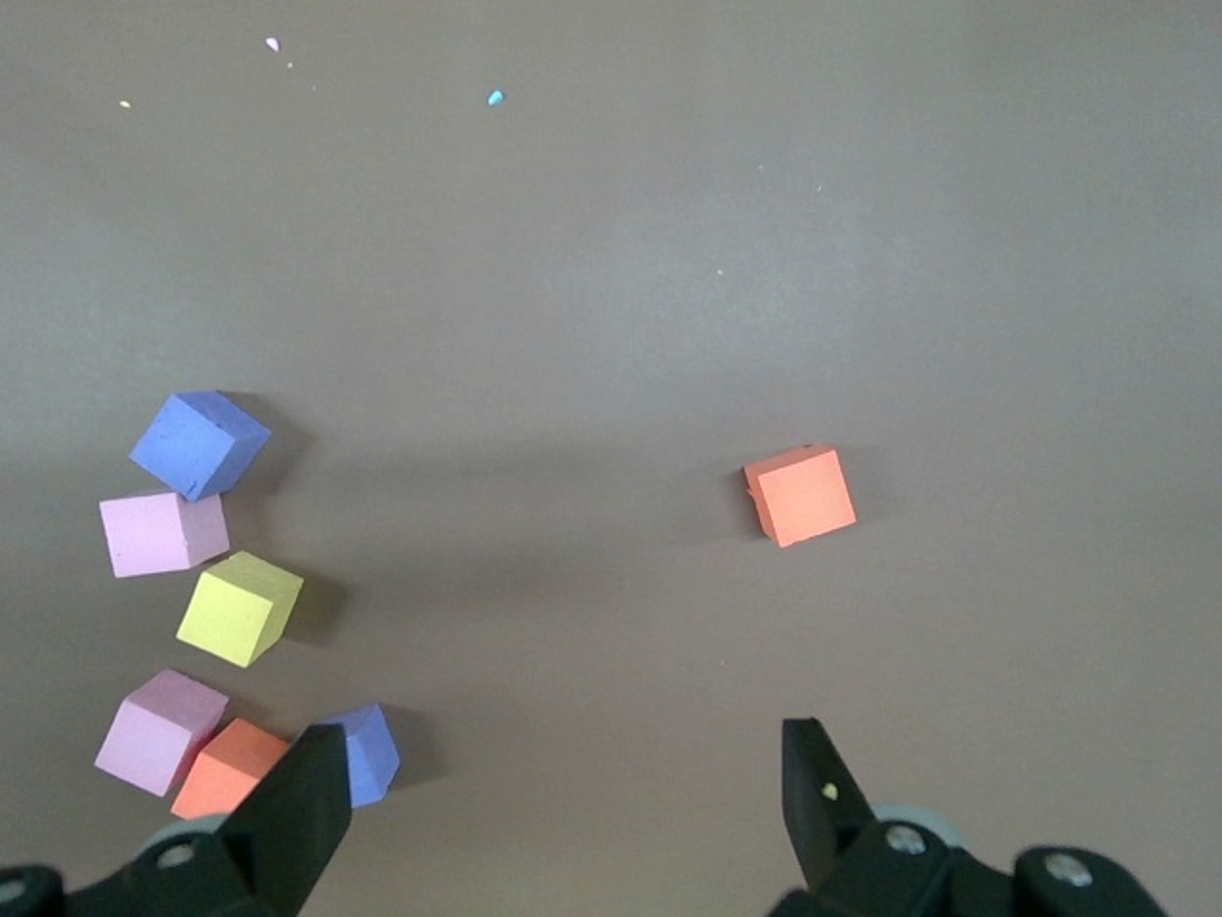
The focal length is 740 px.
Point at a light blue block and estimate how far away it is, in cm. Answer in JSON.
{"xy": [201, 440], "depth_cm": 55.1}
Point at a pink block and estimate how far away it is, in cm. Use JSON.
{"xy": [167, 717], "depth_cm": 58.4}
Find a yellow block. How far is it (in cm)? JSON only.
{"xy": [239, 610], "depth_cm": 56.3}
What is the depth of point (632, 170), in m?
0.582
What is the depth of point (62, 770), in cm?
64.9
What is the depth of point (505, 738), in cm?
64.6
